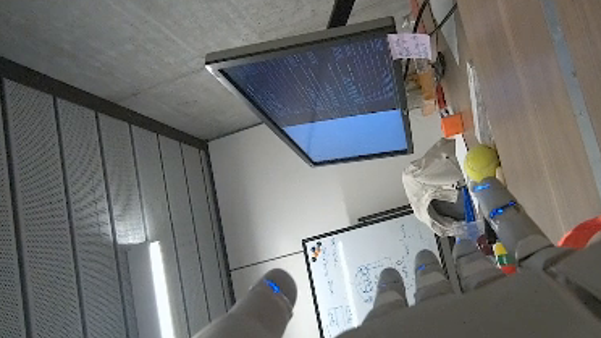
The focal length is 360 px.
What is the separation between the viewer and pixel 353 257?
1958mm

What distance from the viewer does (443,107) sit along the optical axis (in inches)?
63.56

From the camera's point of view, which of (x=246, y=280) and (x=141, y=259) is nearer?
(x=141, y=259)

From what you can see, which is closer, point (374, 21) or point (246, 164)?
point (374, 21)

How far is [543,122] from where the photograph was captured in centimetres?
29.3

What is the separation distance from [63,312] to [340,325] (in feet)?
4.001

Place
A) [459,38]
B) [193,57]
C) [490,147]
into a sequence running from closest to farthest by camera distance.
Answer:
[490,147] → [459,38] → [193,57]

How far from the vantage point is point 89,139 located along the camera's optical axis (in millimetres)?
1856

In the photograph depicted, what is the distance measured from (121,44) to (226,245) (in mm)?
1319

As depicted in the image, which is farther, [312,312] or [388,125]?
[312,312]

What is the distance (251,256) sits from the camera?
246.3cm

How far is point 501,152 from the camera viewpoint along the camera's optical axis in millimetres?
457

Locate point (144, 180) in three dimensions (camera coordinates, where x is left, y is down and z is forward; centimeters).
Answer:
(80.0, 6.8, 207.5)

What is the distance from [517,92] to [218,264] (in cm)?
229.8

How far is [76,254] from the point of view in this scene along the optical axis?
1613mm

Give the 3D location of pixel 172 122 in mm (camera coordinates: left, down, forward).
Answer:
(735, -242, 2334)

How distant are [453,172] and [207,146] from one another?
181.5 centimetres

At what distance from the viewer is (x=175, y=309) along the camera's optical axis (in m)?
1.979

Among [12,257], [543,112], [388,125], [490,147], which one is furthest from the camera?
[12,257]

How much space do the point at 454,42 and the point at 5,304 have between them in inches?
62.43

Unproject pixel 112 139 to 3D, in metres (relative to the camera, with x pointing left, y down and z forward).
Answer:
(0.897, -0.117, 1.972)

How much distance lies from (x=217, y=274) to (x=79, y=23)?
1432 millimetres

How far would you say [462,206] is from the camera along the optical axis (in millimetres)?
1460
